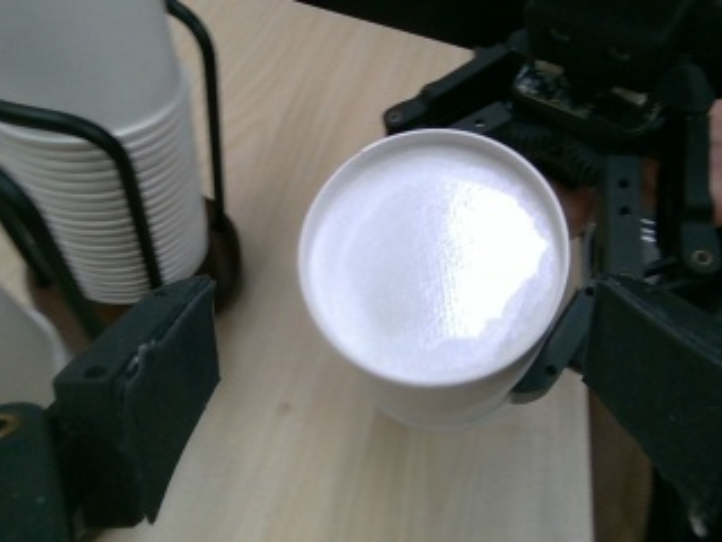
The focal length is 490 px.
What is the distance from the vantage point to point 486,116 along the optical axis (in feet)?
0.588

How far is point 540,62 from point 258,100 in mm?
249

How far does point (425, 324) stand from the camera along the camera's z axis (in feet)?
0.318

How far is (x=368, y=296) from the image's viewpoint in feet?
0.332

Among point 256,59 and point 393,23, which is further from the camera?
point 393,23

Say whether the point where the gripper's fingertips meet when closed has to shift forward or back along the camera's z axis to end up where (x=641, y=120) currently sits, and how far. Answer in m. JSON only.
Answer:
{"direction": "forward", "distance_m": 0.048}

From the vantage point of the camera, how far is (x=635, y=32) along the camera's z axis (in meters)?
0.142

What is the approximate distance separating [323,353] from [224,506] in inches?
3.30

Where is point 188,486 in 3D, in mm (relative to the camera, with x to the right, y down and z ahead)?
(-72, 90, 202)

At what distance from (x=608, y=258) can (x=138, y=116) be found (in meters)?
0.162

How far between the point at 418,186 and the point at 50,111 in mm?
113

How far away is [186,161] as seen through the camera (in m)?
0.202

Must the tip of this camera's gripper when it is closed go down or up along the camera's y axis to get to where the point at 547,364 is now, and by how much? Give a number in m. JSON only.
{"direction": "down", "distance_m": 0.020}

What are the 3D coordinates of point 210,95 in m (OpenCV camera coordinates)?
(-0.065, -0.075, 0.209)

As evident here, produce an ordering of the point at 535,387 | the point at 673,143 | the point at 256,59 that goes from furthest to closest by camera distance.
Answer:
the point at 256,59 → the point at 673,143 → the point at 535,387

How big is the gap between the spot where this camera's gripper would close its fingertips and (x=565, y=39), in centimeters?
11.0

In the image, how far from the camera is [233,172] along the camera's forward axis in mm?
320

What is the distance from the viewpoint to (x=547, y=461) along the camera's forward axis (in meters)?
0.236

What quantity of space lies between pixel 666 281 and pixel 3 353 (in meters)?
0.198

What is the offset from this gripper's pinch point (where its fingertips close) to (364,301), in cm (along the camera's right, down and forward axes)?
(-0.8, 0.0, -1.2)

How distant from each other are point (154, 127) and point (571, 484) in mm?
238

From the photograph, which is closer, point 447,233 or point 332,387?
point 447,233

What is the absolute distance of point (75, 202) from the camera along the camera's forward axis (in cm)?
18.1

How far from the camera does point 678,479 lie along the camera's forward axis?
2.74 inches

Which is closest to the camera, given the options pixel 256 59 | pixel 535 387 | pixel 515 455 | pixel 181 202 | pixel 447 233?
pixel 447 233

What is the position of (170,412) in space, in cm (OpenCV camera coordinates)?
(-3.0, 2.2, 7.6)
